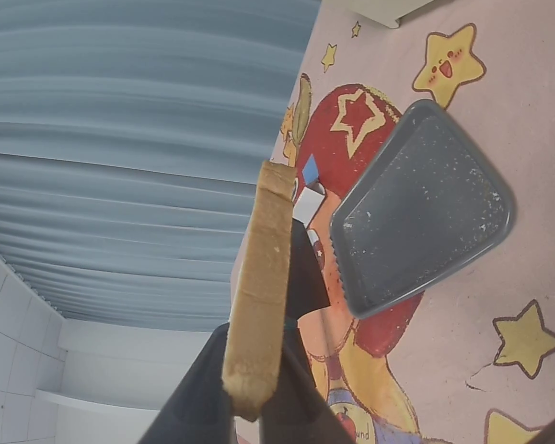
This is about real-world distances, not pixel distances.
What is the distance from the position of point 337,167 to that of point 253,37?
0.73 meters

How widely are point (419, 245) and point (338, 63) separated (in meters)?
0.25

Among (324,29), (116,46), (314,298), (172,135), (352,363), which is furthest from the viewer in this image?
(172,135)

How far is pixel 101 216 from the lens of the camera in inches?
50.27

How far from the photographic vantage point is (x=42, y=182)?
99.8cm

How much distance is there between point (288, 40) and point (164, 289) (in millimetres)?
2196

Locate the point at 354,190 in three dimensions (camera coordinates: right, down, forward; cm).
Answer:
(7.2, -2.9, 22.8)

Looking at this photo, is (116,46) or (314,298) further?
(116,46)

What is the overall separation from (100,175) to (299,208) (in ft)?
3.81

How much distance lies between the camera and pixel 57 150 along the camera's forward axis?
87.0 cm

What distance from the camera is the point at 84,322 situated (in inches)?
113.96

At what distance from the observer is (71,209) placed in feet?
3.92

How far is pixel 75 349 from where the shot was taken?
2.69 meters

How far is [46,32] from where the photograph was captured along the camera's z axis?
0.50m

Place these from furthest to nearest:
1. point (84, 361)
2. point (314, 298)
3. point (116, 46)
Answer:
1. point (84, 361)
2. point (116, 46)
3. point (314, 298)

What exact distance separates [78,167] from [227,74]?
865mm

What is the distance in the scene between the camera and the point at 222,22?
2.162 feet

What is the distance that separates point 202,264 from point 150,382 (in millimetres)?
2536

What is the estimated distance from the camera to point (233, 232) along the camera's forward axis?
1582 mm

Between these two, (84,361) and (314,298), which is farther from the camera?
(84,361)

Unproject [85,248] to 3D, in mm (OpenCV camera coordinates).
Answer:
(-1405, 223, 1520)

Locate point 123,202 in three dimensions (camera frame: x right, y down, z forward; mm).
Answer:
(-842, -98, 1205)

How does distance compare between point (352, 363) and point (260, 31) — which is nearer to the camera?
point (352, 363)
